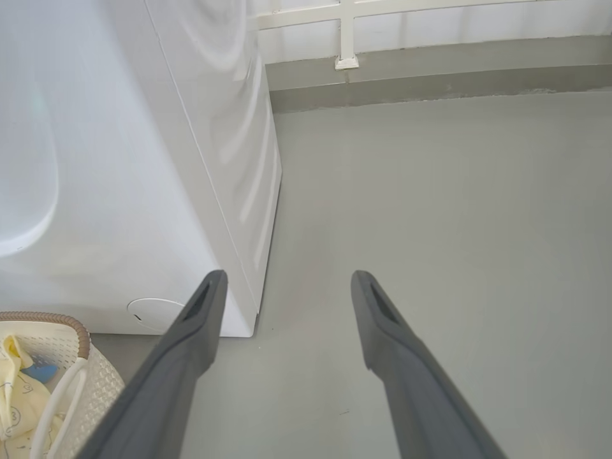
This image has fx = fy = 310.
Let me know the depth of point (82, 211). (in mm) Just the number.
257
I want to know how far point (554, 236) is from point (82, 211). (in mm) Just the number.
647
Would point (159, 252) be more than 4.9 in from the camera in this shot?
Yes.
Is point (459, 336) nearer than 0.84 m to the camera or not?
Yes.
